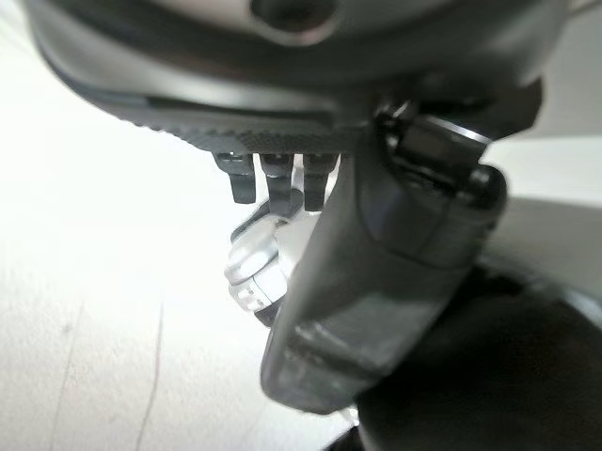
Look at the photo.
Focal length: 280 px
the spot at x=75, y=87-the spot at x=588, y=388 closer to camera = the spot at x=75, y=87
the spot at x=366, y=304 depth from viewpoint = 79 millimeters
real distance the spot at x=337, y=116 to the spot at x=588, y=388 = 122 millimeters
